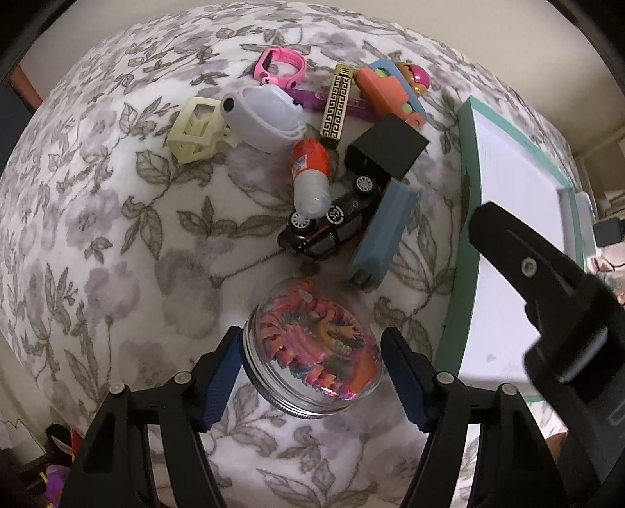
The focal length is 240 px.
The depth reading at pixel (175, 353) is 139 mm.
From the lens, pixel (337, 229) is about 132 mm away.
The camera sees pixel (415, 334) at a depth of 156 mm.
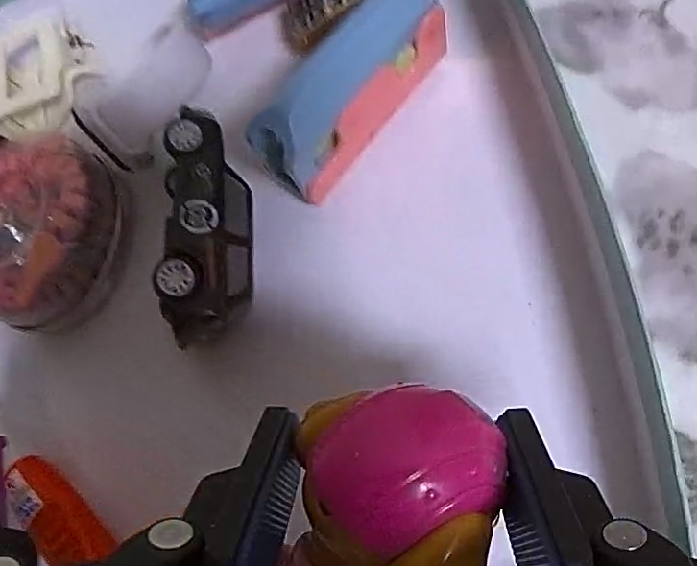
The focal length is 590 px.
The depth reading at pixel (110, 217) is 187 mm.
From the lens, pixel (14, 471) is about 168 mm away.
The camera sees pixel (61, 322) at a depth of 190 mm.
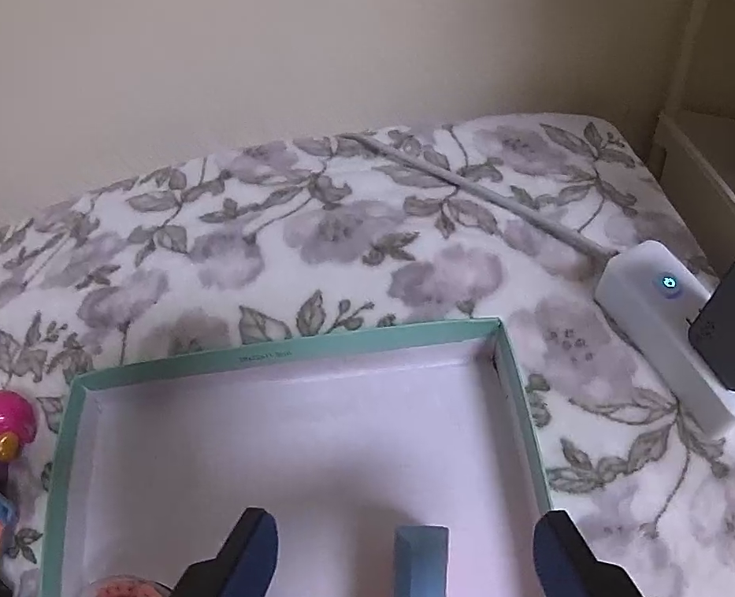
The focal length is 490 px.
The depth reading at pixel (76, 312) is 304 mm.
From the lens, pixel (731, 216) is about 318 mm away.
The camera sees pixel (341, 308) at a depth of 279 mm.
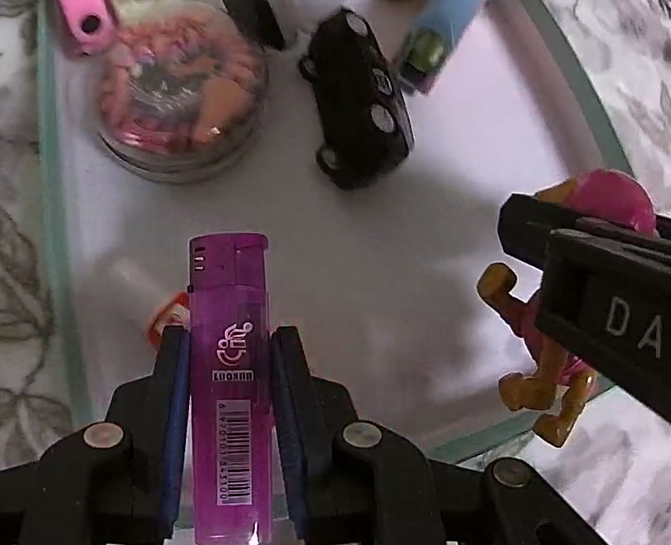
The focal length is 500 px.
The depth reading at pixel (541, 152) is 217 mm.
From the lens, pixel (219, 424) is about 111 mm away.
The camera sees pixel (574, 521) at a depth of 64 mm.
